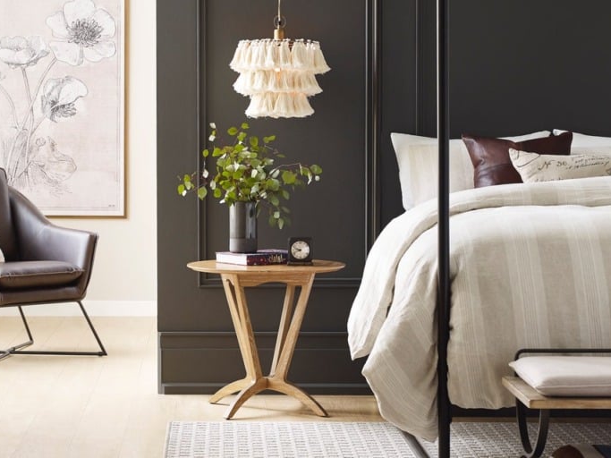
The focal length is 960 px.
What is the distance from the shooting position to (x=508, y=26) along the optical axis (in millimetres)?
4259

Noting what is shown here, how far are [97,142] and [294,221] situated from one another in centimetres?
234

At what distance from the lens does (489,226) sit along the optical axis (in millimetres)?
2719

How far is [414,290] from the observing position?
2.62m

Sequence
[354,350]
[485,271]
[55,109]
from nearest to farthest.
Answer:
1. [485,271]
2. [354,350]
3. [55,109]

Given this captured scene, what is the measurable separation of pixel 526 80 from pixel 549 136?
415 millimetres

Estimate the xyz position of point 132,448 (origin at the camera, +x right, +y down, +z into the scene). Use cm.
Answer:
(-57, 72, 313)

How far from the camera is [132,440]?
10.6 feet

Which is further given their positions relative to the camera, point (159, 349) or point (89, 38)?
point (89, 38)

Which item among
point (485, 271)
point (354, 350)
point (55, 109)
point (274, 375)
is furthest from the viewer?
point (55, 109)

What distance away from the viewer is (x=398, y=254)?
2888 millimetres

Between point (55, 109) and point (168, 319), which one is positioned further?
point (55, 109)

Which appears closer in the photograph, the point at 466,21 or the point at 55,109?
the point at 466,21

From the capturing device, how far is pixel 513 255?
263 centimetres

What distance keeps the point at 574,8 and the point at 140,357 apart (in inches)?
104

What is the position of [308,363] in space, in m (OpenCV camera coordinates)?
(0.01, 0.57, 4.07)

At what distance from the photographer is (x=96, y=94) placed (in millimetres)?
6012

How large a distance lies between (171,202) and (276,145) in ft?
1.69

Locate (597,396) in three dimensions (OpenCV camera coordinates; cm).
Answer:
(68, 39, 223)

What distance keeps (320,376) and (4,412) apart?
1285 millimetres

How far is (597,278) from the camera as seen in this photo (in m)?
2.60

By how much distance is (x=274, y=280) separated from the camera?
3539 millimetres

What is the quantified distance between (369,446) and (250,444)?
40cm
